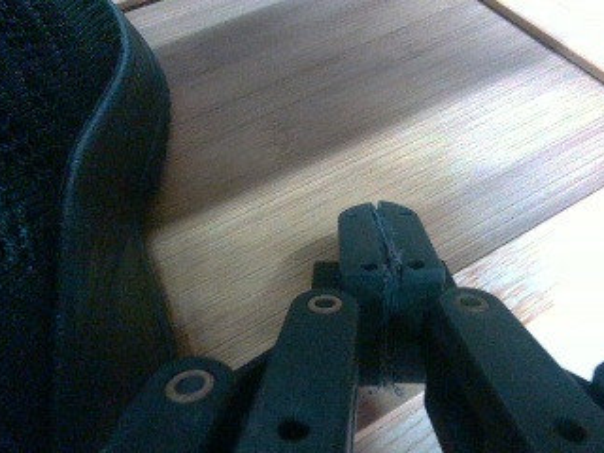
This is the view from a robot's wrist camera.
Between pixel (165, 210) and pixel (470, 323), the object deeper in the scene is pixel (165, 210).
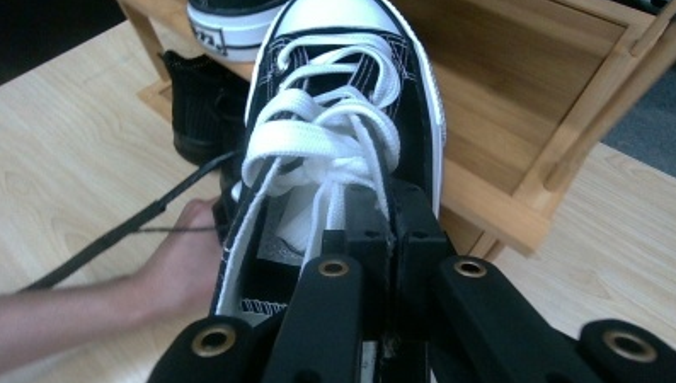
Between pixel (663, 120) and pixel (532, 91), the object deeper in the scene is pixel (663, 120).
